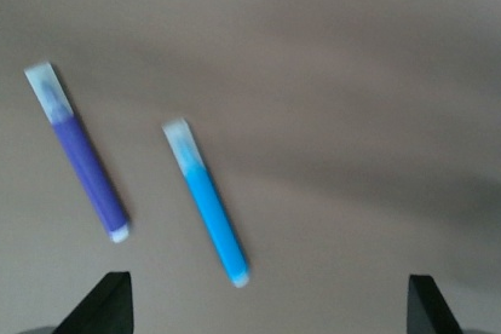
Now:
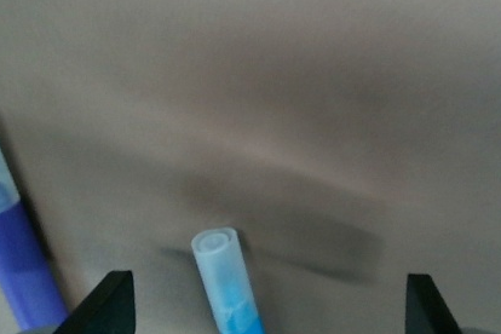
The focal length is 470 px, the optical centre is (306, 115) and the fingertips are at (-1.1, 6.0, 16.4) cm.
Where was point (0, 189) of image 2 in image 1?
[64, 108]
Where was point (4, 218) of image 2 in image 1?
[67, 123]
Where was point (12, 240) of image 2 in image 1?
[72, 134]
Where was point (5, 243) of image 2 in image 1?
[69, 136]
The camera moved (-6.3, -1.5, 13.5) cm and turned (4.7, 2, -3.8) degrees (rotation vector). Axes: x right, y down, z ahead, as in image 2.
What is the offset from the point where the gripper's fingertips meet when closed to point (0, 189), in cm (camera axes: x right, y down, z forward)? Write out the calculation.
Match in image 1: (64, 108)
Lens distortion: small
With the camera's turn undone = (64, 108) rotated by (-4.7, -2, 3.8) degrees = (42, 130)
Shift in y = 130 - 189 = -59 px
Pixels from centre = 130 - 115 = 15 px
Depth = (focal length · move down - pixels from centre · move ahead) / shift = (470 · (-1.5) - 15 · 13.5) / (-59) = (-705 - 202.5) / (-59) = -907.5 / (-59) = 15.4 cm
Right of the camera ≈ -10.2 cm
Down from the camera ≈ 2.4 cm
Offset = (right, down, depth) - fingertips = (-10.2, 2.4, 15.4) - (-1.1, 6.0, 16.4) = (-9.1, -3.6, -1.0) cm
Between the fingers? no
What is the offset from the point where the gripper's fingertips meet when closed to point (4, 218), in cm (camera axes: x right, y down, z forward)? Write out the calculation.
Match in image 1: (67, 123)
Lens distortion: small
With the camera's turn undone = (67, 123) rotated by (-4.7, -2, 3.8) degrees = (44, 145)
Shift in y = 145 - 218 = -73 px
Pixels from centre = 145 - 115 = 30 px
Depth = (focal length · move down - pixels from centre · move ahead) / shift = (470 · (-1.5) - 30 · 13.5) / (-73) = (-705 - 405) / (-73) = -1110 / (-73) = 15.2 cm
Right of the camera = (x - centre x) · depth / focal length = (4 - 306) · 15.2 / 470 = -9.8 cm
Down from the camera = (y - centre y) · depth / focal length = (218 - 115) · 15.2 / 470 = 3.3 cm
Offset = (right, down, depth) - fingertips = (-9.8, 3.3, 15.2) - (-1.1, 6.0, 16.4) = (-8.7, -2.7, -1.2) cm
Between the fingers? no
